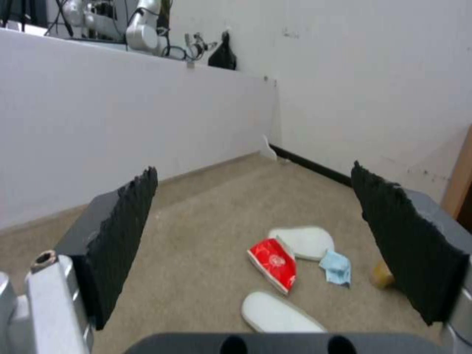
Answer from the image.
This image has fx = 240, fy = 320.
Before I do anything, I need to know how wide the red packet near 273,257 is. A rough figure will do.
About 10 centimetres.
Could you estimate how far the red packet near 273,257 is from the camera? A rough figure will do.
About 75 centimetres from the camera.
